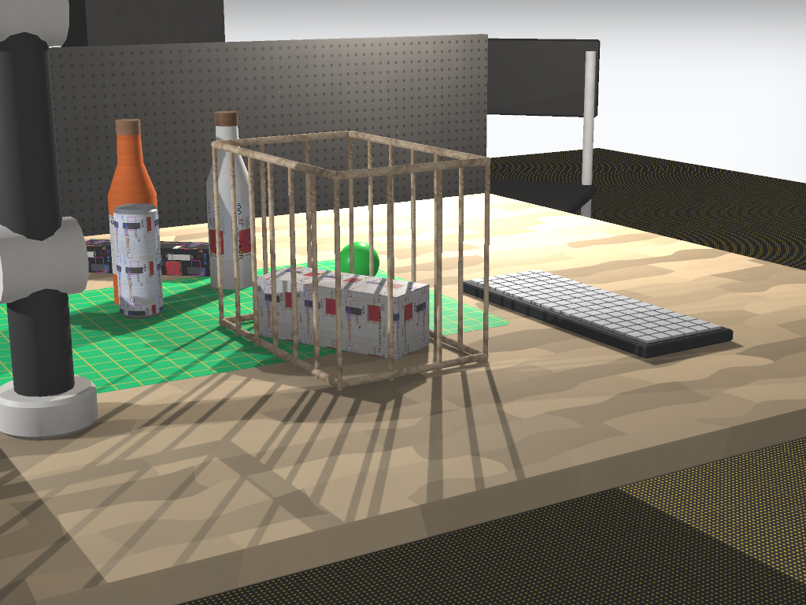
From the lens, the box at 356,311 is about 4.5 ft away.
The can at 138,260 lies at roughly 4.9 ft from the camera.
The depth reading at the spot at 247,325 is 4.9 ft.
